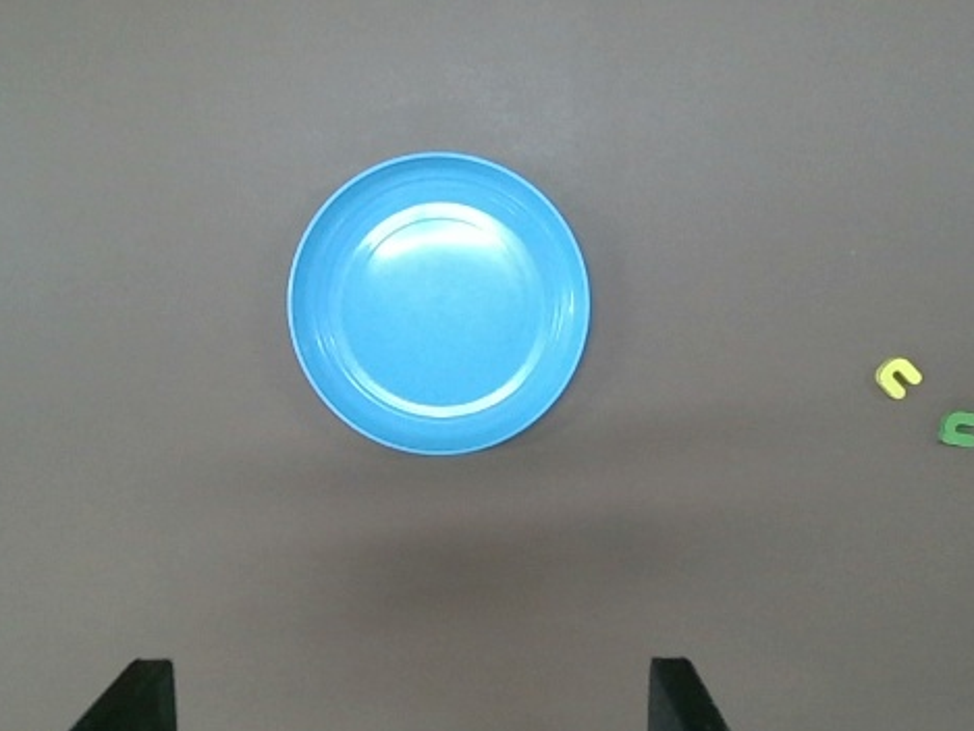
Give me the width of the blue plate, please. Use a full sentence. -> Measured across, the blue plate comes to 19.6 cm.
